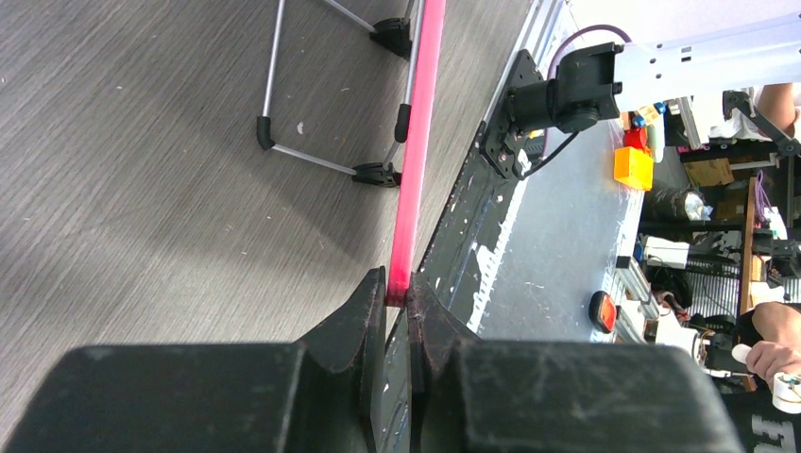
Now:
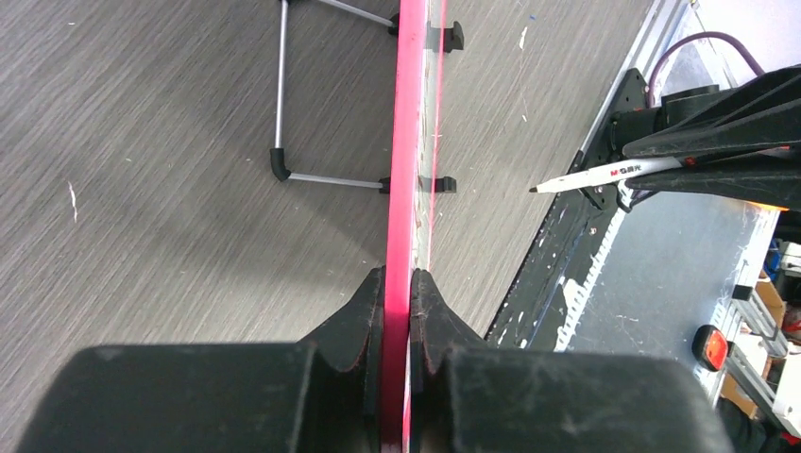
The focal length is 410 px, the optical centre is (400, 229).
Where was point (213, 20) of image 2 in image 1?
out of view
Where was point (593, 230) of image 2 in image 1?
[500, 198]
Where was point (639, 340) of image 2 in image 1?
[546, 306]
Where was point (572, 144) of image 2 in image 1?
[476, 114]
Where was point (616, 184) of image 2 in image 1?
[516, 154]
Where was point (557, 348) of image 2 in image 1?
[474, 313]
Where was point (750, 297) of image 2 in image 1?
[629, 266]
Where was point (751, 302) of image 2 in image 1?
[630, 270]
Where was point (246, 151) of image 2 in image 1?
[116, 77]
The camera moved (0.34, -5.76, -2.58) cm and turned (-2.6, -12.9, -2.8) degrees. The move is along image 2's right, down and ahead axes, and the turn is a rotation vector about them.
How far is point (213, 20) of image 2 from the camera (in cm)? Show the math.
Same point in image 1: out of view, so can't triangulate
Estimated depth: about 29.7 cm
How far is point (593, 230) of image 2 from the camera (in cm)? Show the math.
Same point in image 1: (500, 198)
Lens distortion: small
Corrected for the turn = (500, 198) rotated by (2.6, 12.9, 2.8) degrees = (608, 183)
Parallax in y = 183 - 230 = -47 px
Pixels from centre = 183 - 229 = -46 px
Depth = (focal length * move down - pixels from centre * move ahead) / parallax = (410 * (-5.76) - (-46) * (-2.58)) / (-47) = (-2361.6 - 118.68) / (-47) = -2480.28 / (-47) = 52.8 cm
